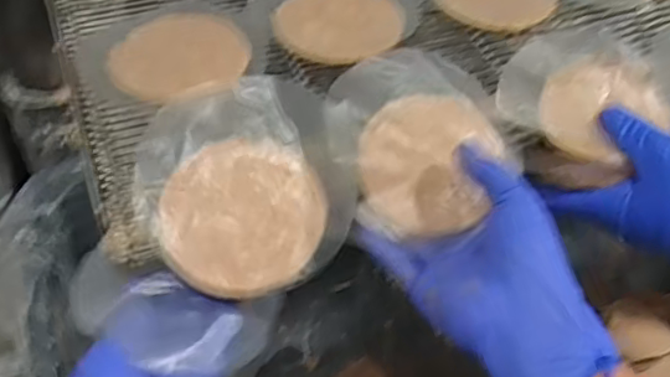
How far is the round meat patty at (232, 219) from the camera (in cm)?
38.1
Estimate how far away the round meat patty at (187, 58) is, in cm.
46.1
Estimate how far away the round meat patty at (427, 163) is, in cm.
41.0
